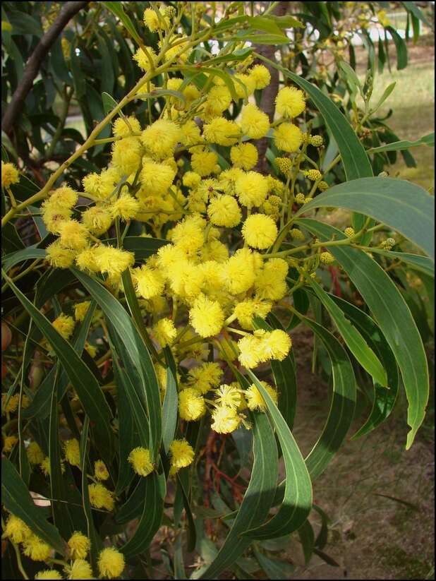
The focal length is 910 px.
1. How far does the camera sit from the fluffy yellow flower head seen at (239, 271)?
29.6 centimeters
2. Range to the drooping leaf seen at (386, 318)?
30.1 centimeters
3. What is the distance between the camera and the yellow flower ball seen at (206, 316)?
29.8 centimeters
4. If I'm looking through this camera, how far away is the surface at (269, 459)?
33.4 centimeters
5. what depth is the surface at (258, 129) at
32.7 centimeters
